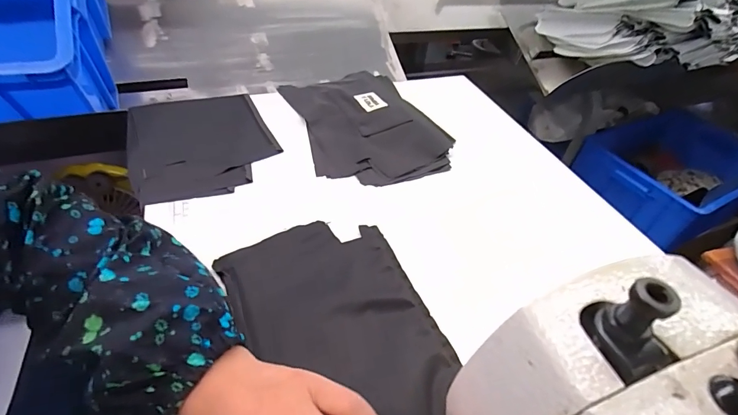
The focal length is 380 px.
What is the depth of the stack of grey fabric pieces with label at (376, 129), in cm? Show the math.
Edge pixels: (278, 88), (450, 167)
Real size ≈ 28.4 cm
Apparent size = sqrt((450 - 278)^2 + (167 - 88)^2) = 189 px
Depth = focal length * real size / apparent size = 380 * 28.4 / 189 = 57.1 cm
